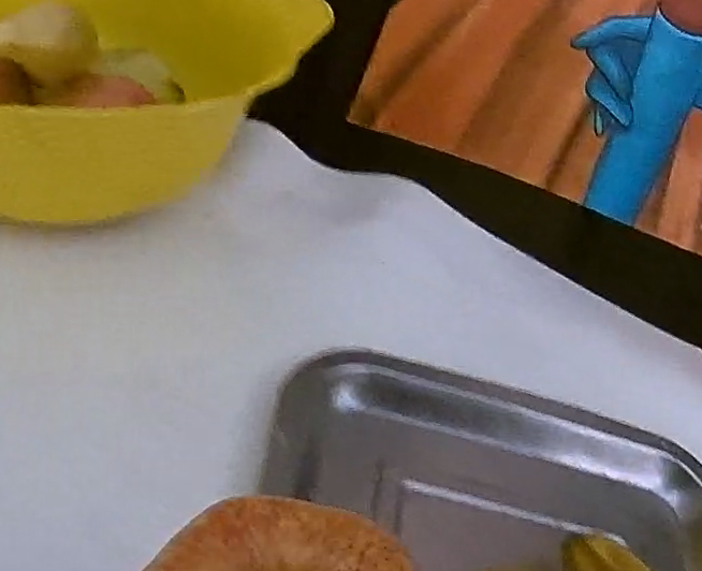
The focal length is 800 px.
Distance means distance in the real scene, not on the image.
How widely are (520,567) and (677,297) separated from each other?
67.0 cm

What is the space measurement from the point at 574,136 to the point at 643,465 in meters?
0.47

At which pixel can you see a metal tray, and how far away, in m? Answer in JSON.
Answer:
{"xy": [486, 437], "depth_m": 0.334}

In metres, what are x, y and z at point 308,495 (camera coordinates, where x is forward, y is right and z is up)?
(0.281, -0.015, -0.076)

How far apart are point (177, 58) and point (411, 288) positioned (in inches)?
6.92

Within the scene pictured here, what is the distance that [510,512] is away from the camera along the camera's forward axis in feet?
1.01

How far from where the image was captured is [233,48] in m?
0.39

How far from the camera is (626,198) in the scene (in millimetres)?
790

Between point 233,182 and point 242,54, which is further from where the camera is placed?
point 233,182

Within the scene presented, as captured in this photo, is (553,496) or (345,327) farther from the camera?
(345,327)

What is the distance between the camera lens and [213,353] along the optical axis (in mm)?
325

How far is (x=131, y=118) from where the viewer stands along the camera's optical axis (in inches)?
11.01

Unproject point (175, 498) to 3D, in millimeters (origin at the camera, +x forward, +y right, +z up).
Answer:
(265, -61, -73)

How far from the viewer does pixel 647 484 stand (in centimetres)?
34.1

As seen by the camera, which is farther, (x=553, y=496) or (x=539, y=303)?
(x=539, y=303)

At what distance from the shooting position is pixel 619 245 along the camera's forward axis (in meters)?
0.83

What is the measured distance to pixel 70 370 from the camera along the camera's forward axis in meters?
0.29

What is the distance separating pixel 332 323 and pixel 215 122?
10.7cm
